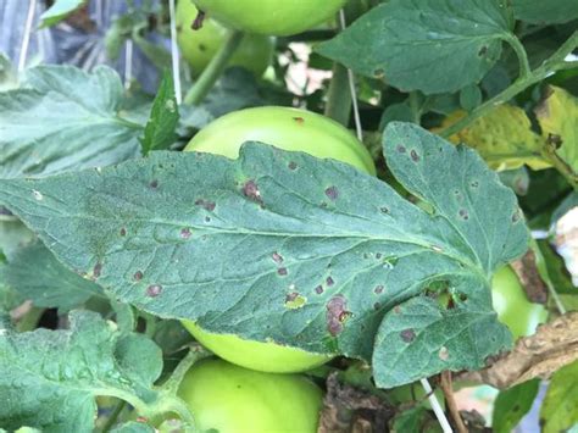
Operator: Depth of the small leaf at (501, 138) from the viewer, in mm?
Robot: 413
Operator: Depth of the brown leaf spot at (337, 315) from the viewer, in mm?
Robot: 310
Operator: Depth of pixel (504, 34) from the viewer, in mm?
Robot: 369
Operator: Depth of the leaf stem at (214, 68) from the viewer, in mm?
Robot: 446
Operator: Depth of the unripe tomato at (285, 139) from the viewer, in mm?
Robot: 345
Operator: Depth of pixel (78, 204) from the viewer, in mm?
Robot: 303
